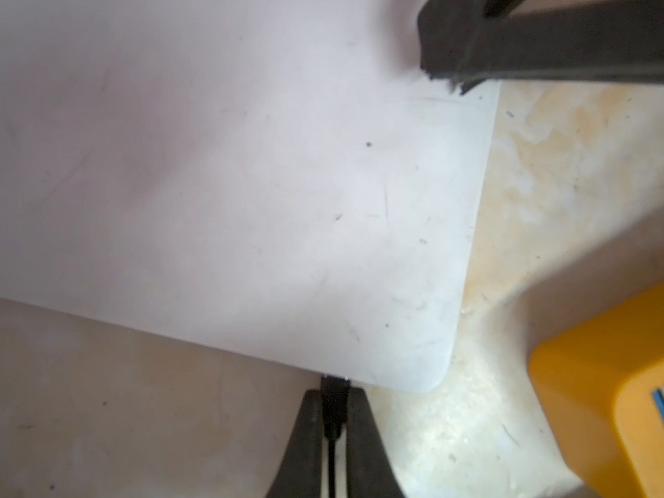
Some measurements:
Prompt: Tell me how far into the scene the point at (355,282) sits, measured from the camera.
Response: around 0.086 metres

Prompt: Where along the depth axis is the point at (93,387), counting from the camera?
Response: around 0.096 metres

Prompt: Compute the depth of the point at (229,467) in camera coordinates.
Response: around 0.097 metres

Prompt: From the camera, how far is the point at (7,321)?
Response: around 0.095 metres

Prompt: How far does the camera sit from the point at (4,77)?
Response: around 0.084 metres

Prompt: Quick one: depth of the point at (114,98)?
Response: around 0.085 metres

Prompt: Compute the depth of the point at (250,467) in camera coordinates.
Response: around 0.097 metres

Prompt: For the log: distance between the point at (114,98) and the point at (229,467)?
Response: around 0.119 metres

